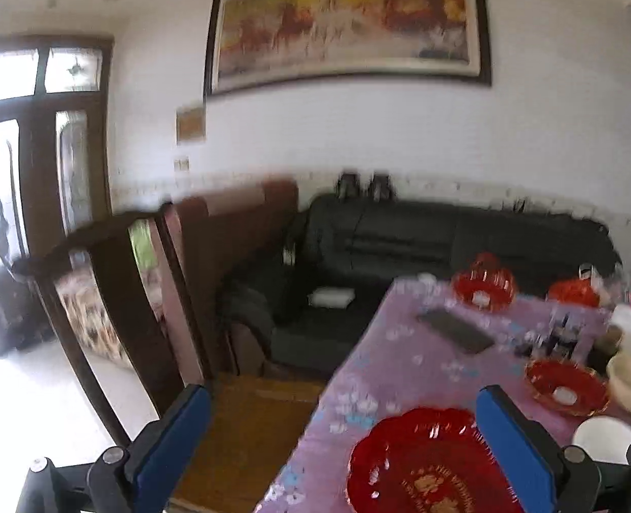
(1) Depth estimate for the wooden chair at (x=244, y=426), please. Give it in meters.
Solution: 0.663 meters
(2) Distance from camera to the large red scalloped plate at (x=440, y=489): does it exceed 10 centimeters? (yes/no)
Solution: Yes
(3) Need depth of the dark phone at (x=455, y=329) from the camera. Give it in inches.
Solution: 21.7 inches
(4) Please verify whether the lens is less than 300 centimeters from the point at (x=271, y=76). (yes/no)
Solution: Yes
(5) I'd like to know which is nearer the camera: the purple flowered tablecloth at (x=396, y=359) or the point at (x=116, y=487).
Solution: The point at (x=116, y=487)
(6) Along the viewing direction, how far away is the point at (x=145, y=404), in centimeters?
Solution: 129.1 centimeters
